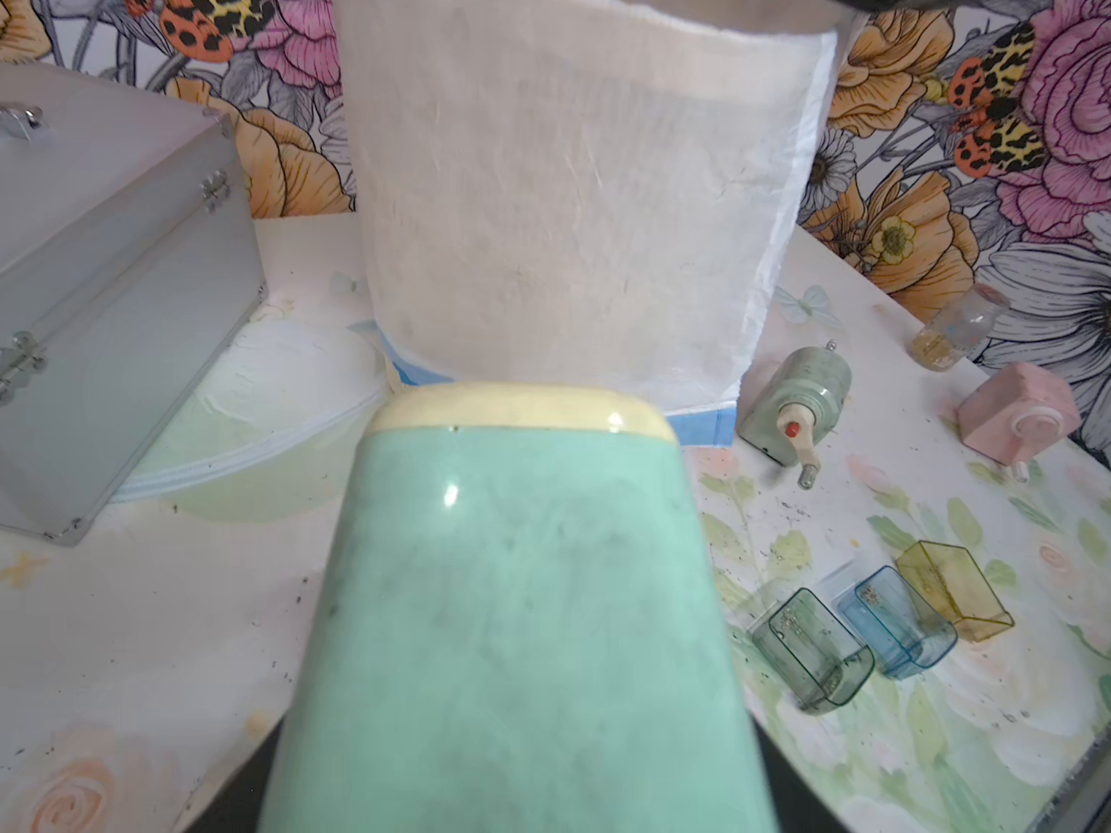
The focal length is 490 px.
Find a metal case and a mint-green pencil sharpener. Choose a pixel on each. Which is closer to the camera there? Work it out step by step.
Metal case: at (50, 265), depth ≈ 25.3 cm
Mint-green pencil sharpener: at (517, 691), depth ≈ 5.4 cm
Depths: 5.4 < 25.3
Closer: mint-green pencil sharpener
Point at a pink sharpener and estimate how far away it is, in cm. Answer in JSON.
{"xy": [1018, 414], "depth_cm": 48.1}
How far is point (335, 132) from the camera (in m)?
0.536
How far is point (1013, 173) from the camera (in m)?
0.609
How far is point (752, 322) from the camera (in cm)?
26.1
